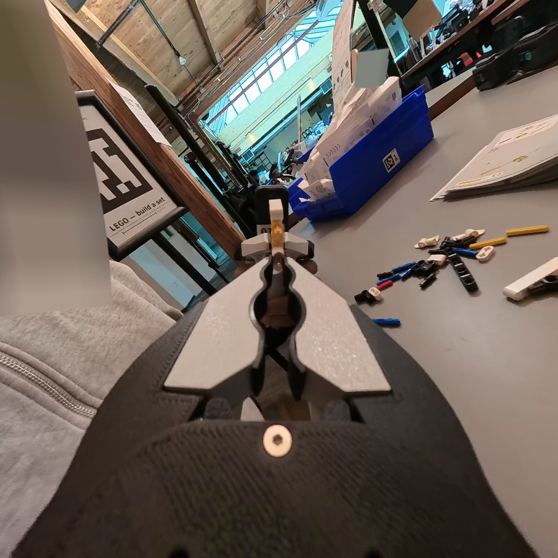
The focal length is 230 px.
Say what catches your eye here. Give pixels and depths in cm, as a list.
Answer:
- open instruction booklet (507, 160): 25.8 cm
- table (450, 360): 15.0 cm
- blue bin (377, 160): 45.6 cm
- framed sign (121, 169): 52.9 cm

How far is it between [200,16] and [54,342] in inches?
205.24

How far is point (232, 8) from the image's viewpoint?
4147 millimetres

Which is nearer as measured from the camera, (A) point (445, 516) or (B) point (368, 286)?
(A) point (445, 516)

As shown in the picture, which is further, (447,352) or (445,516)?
(447,352)

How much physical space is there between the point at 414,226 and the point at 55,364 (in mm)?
388

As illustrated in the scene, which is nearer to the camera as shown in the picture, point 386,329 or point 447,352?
point 447,352

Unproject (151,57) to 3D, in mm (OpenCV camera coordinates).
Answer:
(-2090, -3633, 3848)

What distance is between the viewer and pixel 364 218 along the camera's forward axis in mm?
415

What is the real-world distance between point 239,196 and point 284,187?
2078mm

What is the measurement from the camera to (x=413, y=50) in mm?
2868

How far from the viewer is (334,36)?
3.657ft

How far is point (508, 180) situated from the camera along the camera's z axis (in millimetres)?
232

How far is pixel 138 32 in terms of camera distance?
331.6 centimetres

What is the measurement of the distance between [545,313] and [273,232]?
0.555ft

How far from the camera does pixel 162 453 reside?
0.05m

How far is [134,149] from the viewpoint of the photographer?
0.56 metres

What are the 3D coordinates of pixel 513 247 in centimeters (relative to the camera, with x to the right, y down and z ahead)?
(18.4, -2.5, 18.4)
